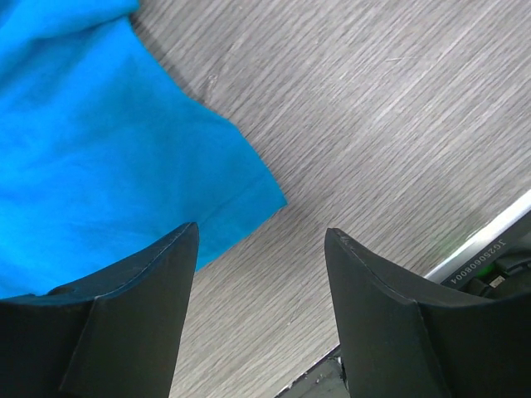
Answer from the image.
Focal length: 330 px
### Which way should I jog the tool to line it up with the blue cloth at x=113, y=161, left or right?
Left.

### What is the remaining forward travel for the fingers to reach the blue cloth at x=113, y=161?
2.8 centimetres.

